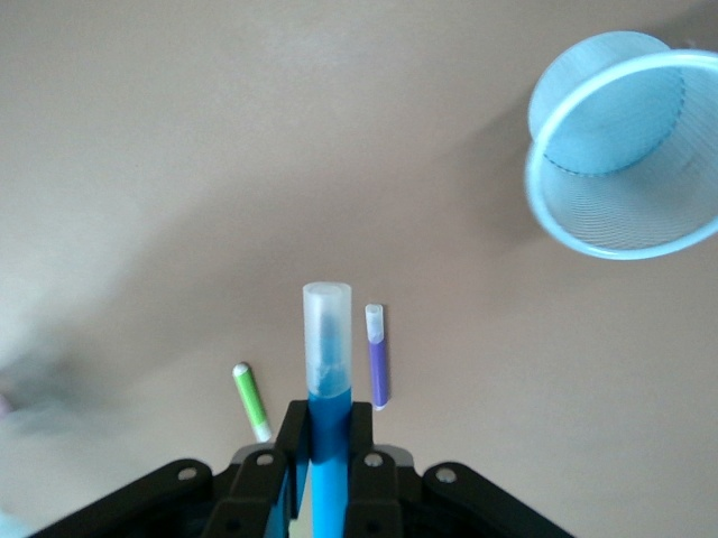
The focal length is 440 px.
Is the surface at <162, 46> at less than 50 centimeters from the camera?
Yes
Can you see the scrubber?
No
Where in the image do you see a blue marker, and how far from the camera (in cm)?
<327, 359>, 14.3 centimeters
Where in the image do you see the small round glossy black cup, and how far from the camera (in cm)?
No small round glossy black cup in view, so I can't say.
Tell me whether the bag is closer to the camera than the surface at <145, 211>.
I don't see any bag in this image.
